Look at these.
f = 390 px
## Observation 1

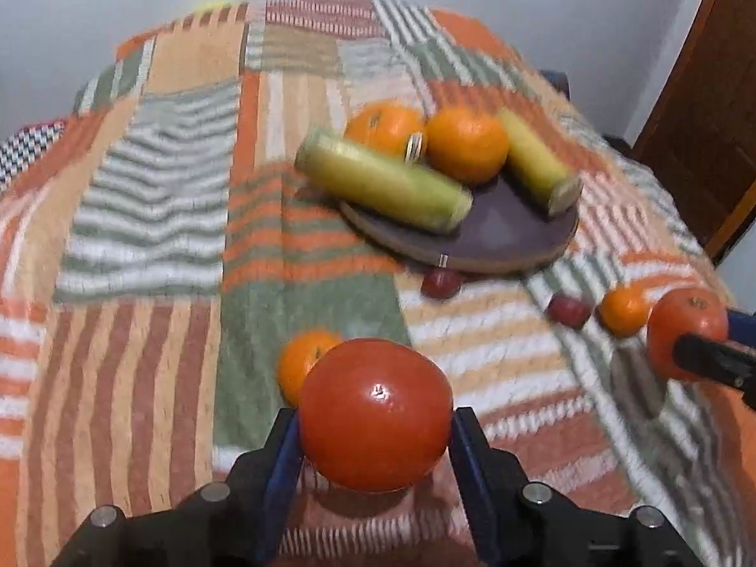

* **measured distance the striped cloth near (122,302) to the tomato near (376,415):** 18.9 cm
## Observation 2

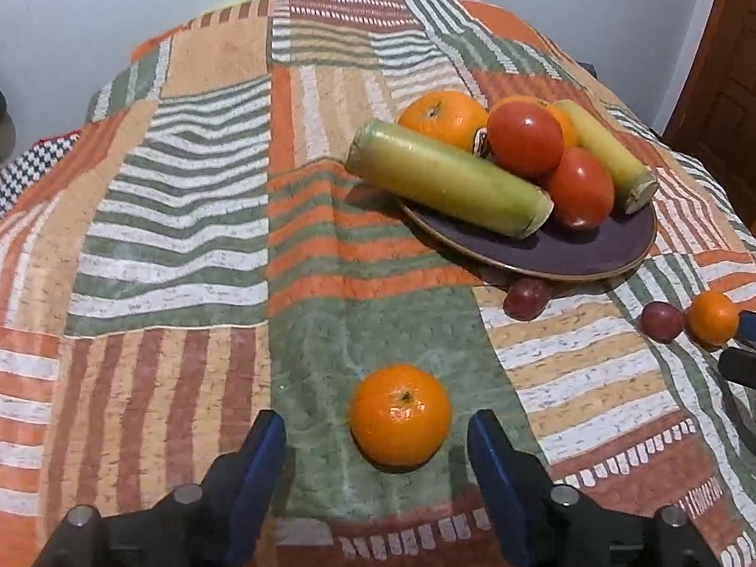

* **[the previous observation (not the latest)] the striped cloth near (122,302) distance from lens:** 20.2 cm
